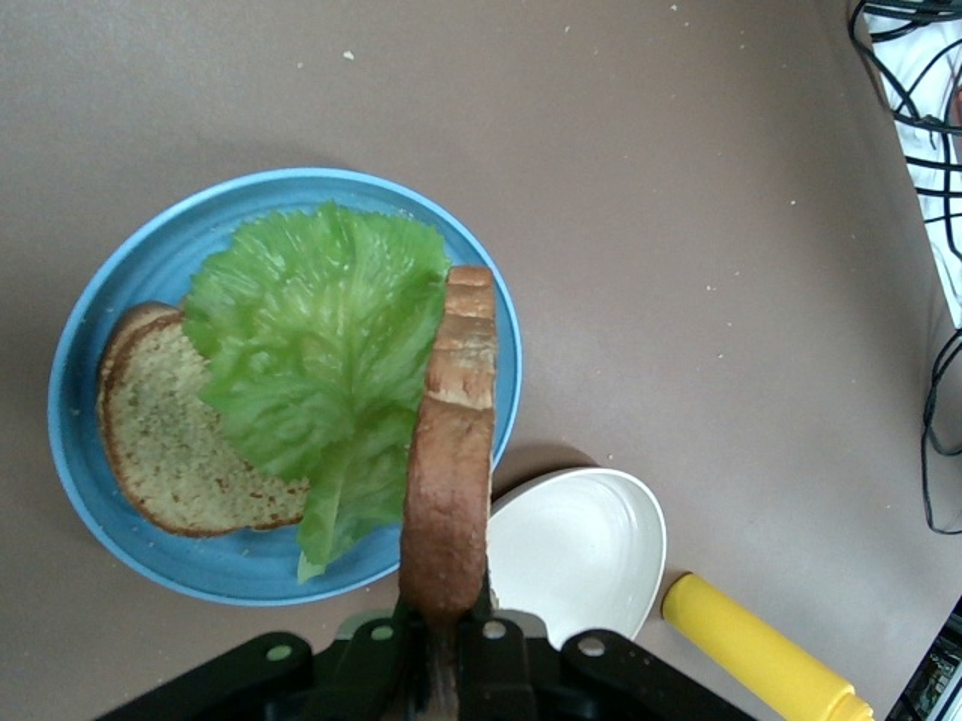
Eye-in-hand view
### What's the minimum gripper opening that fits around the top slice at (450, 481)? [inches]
Side to side, the width of the top slice at (450, 481) is about 0.7 in.

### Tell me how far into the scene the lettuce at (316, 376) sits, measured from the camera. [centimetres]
The lettuce at (316, 376) lies at roughly 19.0 cm from the camera.

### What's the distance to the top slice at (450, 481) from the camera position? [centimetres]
Along the camera's viewing axis, the top slice at (450, 481) is 12.2 cm out.

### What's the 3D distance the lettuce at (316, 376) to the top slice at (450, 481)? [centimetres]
The real-world distance between the lettuce at (316, 376) and the top slice at (450, 481) is approximately 8.6 cm.

